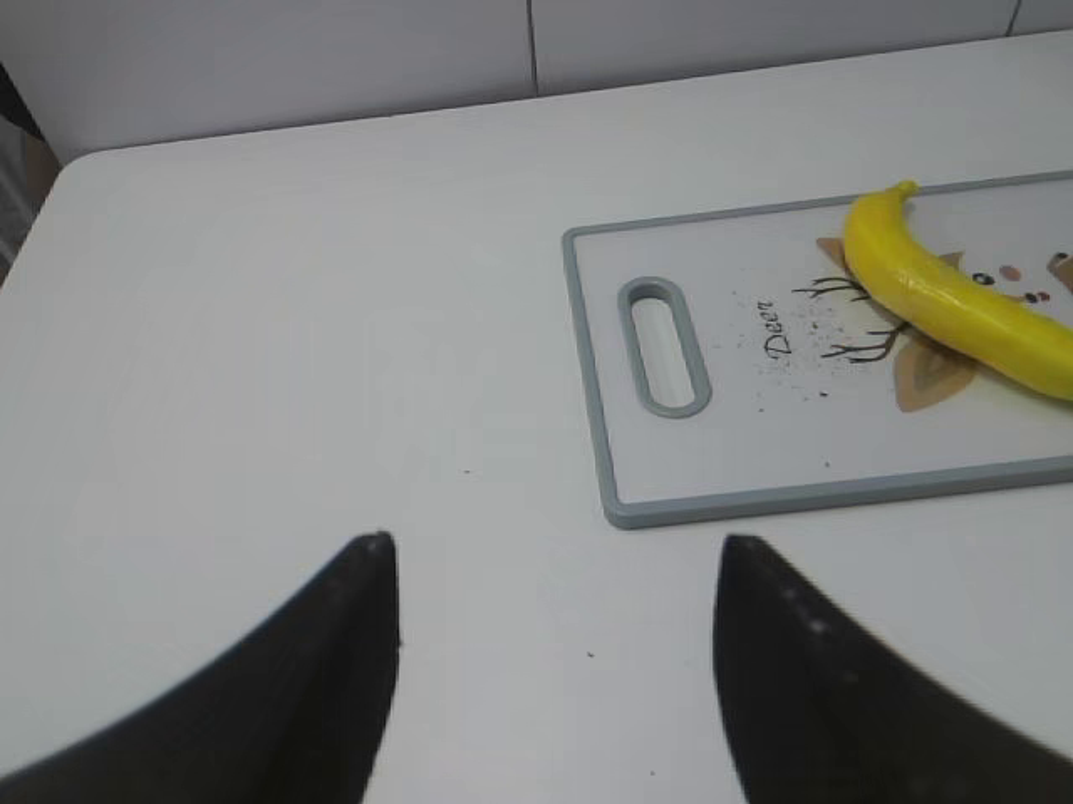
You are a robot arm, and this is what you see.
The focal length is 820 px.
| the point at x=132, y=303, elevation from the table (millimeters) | 0 |
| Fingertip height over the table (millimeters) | 235 |
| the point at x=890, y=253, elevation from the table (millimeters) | 37 |
